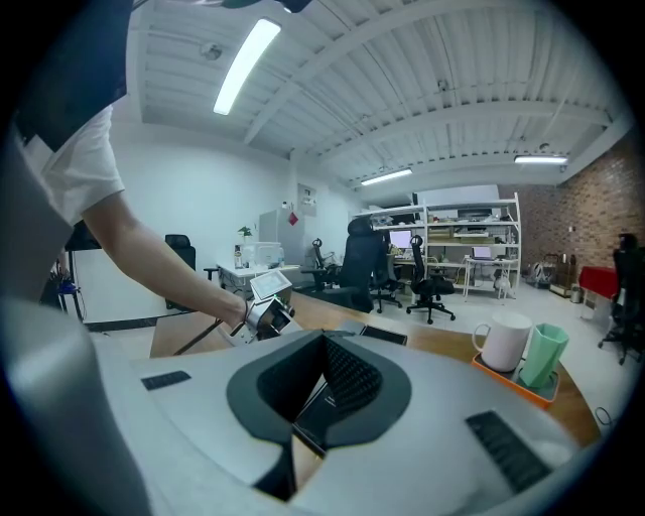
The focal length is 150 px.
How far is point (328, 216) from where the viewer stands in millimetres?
3357

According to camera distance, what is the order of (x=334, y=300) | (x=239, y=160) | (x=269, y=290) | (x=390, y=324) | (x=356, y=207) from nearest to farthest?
(x=269, y=290) → (x=390, y=324) → (x=334, y=300) → (x=239, y=160) → (x=356, y=207)

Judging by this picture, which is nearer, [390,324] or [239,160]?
[390,324]

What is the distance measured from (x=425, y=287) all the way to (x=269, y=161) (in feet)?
10.49

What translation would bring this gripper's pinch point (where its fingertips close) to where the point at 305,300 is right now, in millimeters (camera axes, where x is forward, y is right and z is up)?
(550, -74, -158)

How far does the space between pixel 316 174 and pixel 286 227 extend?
1.59 m

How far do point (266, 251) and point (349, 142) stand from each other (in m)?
2.40

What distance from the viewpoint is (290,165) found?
2.68m

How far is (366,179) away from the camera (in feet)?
10.27

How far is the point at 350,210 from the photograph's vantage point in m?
4.02

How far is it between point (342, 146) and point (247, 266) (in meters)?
2.60

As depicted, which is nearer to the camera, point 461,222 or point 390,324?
point 390,324

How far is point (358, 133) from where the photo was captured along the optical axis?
213.0 cm

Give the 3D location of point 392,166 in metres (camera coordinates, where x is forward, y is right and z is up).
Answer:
(3.175, 1.633, 2.073)

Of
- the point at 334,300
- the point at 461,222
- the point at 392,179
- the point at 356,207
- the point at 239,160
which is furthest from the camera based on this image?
the point at 356,207

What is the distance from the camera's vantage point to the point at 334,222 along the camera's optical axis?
3510mm

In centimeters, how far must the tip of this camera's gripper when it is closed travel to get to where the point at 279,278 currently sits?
21.4

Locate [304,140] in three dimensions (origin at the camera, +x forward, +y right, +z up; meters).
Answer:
(2.366, -0.347, 2.035)

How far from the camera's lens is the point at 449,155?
2.29 m

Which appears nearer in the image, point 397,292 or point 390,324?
point 390,324

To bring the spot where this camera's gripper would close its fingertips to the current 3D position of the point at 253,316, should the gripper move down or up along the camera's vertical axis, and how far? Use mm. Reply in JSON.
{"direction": "down", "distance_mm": 59}

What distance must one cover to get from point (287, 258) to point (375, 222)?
9.180ft

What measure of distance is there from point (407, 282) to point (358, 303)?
7.004 feet

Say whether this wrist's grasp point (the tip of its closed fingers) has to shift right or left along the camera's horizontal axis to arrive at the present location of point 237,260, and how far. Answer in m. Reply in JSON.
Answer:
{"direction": "left", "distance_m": 0.831}

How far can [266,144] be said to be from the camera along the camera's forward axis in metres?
2.36

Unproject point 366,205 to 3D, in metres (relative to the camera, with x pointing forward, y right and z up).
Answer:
(4.468, 1.295, 1.488)

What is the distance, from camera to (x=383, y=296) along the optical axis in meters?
2.48
